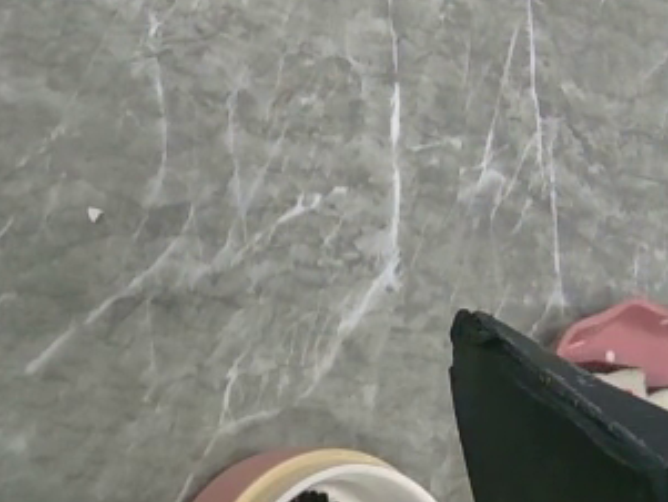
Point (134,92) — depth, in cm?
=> 35.5 cm
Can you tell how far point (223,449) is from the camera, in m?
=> 0.355 m
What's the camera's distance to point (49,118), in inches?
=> 13.1 in
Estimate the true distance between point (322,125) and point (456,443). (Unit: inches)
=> 6.4 in
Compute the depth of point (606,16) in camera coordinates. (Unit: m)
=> 0.539 m
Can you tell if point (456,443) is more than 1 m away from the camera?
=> no
